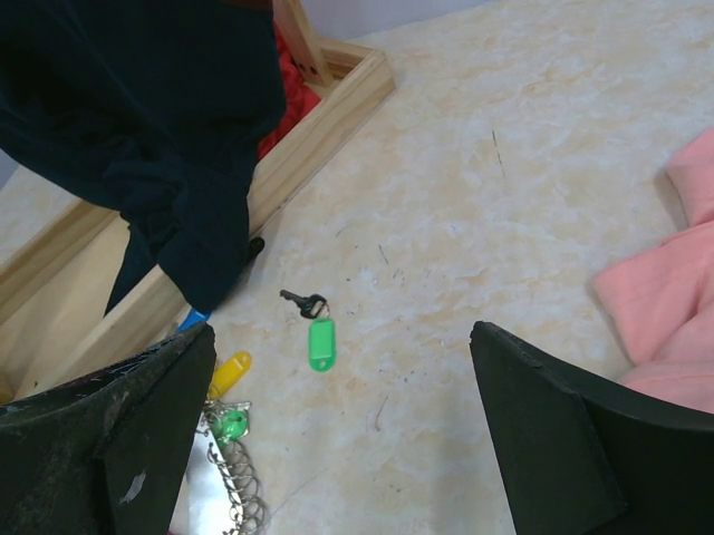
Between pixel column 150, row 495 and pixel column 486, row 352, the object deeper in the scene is pixel column 486, row 352.
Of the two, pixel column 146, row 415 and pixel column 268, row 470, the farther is pixel column 268, row 470.
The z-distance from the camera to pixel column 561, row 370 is 0.097 m.
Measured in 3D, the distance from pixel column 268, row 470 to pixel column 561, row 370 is 0.289 m.
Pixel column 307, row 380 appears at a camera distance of 0.357 m.
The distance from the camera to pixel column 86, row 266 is 0.542 m.
